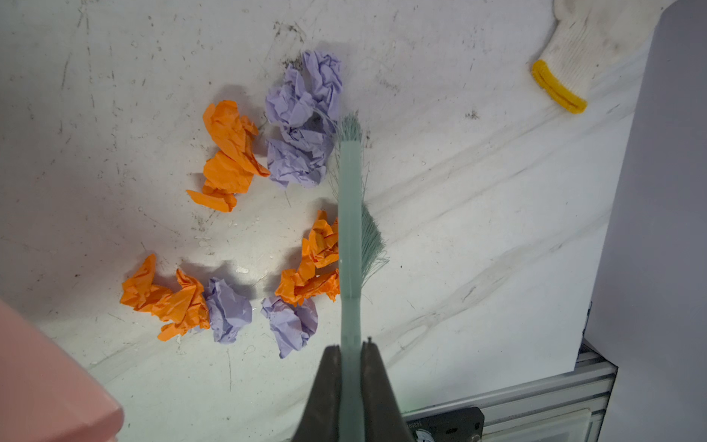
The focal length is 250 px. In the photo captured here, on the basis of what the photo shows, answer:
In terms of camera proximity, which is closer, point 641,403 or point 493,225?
point 493,225

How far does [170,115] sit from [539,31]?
0.31 metres

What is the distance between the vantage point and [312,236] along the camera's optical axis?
0.688 feet

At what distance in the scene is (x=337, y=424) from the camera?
0.230ft

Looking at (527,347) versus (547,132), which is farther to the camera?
(527,347)

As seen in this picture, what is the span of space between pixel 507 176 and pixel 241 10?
0.849 ft

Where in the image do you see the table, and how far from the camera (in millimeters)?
(480, 236), 260 millimeters

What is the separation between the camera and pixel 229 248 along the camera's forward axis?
8.05 inches

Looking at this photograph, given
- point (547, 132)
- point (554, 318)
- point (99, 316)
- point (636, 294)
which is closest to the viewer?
point (99, 316)

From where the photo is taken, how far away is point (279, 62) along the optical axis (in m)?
0.18

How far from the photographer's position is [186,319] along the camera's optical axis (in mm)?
193

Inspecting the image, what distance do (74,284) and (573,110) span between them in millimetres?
441

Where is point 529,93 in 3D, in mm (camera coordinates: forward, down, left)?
(233, -110, -161)

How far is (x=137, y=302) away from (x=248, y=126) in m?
0.15

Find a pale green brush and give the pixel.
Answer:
(350, 213)

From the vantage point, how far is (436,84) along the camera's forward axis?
8.29 inches

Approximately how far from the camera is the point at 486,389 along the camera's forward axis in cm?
31.9

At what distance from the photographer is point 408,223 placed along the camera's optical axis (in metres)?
0.24

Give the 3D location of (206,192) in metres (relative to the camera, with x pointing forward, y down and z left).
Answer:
(0.185, -0.020, 0.109)
